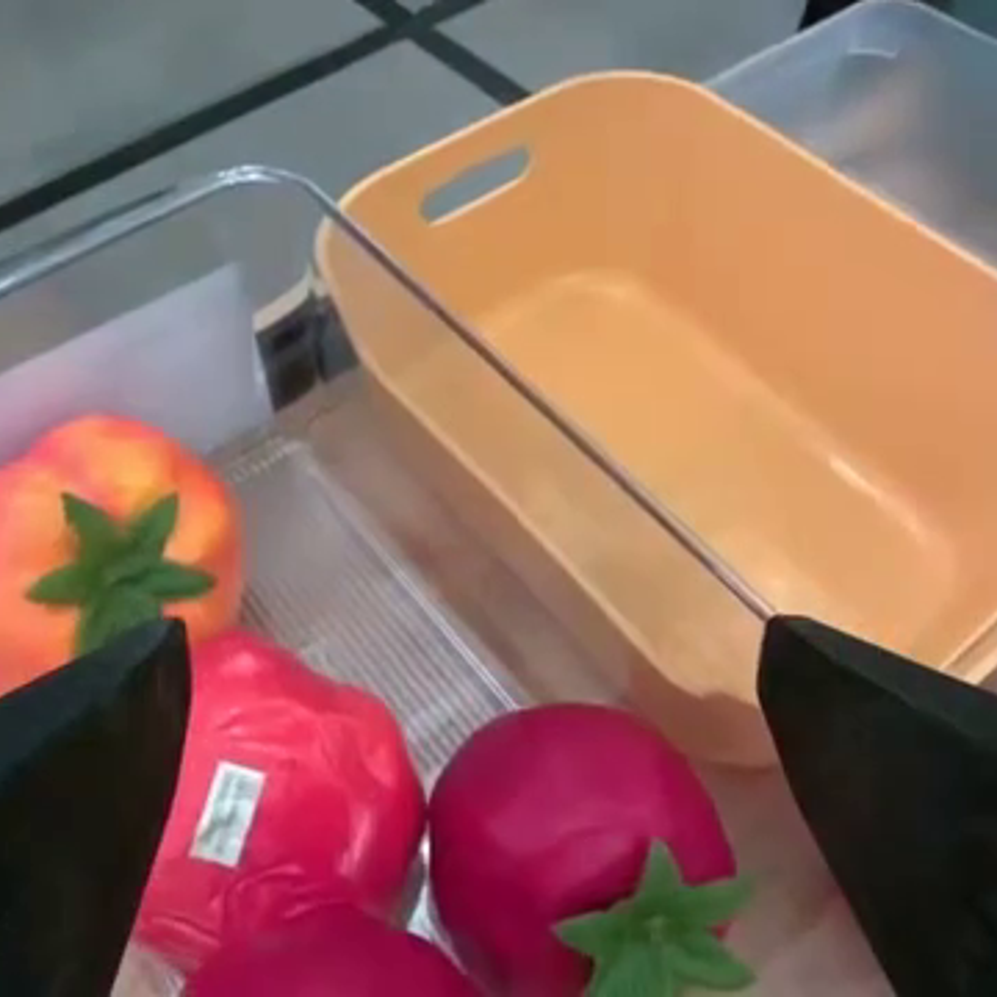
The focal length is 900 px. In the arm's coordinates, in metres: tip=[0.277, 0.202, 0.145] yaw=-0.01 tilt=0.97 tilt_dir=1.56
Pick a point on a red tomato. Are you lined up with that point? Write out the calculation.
Red tomato: pixel (294, 818)
Going straight down, the gripper lands at: (444, 863)
Gap right in the image: about -0.030 m
Gap up in the image: about 0.007 m
Image right, in the arm's axes = (cos(yaw), sin(yaw)) = (cos(-0.01), sin(-0.01)) = (1.000, -0.010)
Image up, in the arm's axes = (-sin(yaw), cos(yaw)) = (0.010, 1.000)
Move = gap right * image right + gap up * image up = -0.030 * (1.000, -0.010) + 0.007 * (0.010, 1.000) = (-0.030, 0.007) m
Target = tip + move = (0.277, 0.202) + (-0.030, 0.007) = (0.247, 0.209) m
Length of the move = sqrt((-0.030)^2 + 0.007^2) = 0.031 m
Lined up (within 0.02 m)? 0.031 >= 0.02, so no
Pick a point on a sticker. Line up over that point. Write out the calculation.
Sticker: pixel (234, 798)
Going straight down, the gripper lands at: (444, 863)
Gap right in the image: about -0.043 m
Gap up in the image: about 0.011 m
Image right, in the arm's axes = (cos(yaw), sin(yaw)) = (cos(-0.01), sin(-0.01)) = (1.000, -0.010)
Image up, in the arm's axes = (-sin(yaw), cos(yaw)) = (0.010, 1.000)
Move = gap right * image right + gap up * image up = -0.043 * (1.000, -0.010) + 0.011 * (0.010, 1.000) = (-0.043, 0.011) m
Target = tip + move = (0.277, 0.202) + (-0.043, 0.011) = (0.234, 0.213) m
Length of the move = sqrt((-0.043)^2 + 0.011^2) = 0.044 m
Lined up already (within 0.02 m)? 0.044 >= 0.02, so no
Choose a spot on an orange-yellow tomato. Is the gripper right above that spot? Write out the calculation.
Orange-yellow tomato: pixel (1, 538)
Going straight down, the gripper lands at: (444, 863)
Gap right in the image: about -0.102 m
Gap up in the image: about 0.068 m
Image right, in the arm's axes = (cos(yaw), sin(yaw)) = (cos(-0.01), sin(-0.01)) = (1.000, -0.010)
Image up, in the arm's axes = (-sin(yaw), cos(yaw)) = (0.010, 1.000)
Move = gap right * image right + gap up * image up = -0.102 * (1.000, -0.010) + 0.068 * (0.010, 1.000) = (-0.101, 0.069) m
Target = tip + move = (0.277, 0.202) + (-0.101, 0.069) = (0.176, 0.271) m
Length of the move = sqrt((-0.101)^2 + 0.069^2) = 0.122 m
Lined up (within 0.02 m)? 0.122 >= 0.02, so no
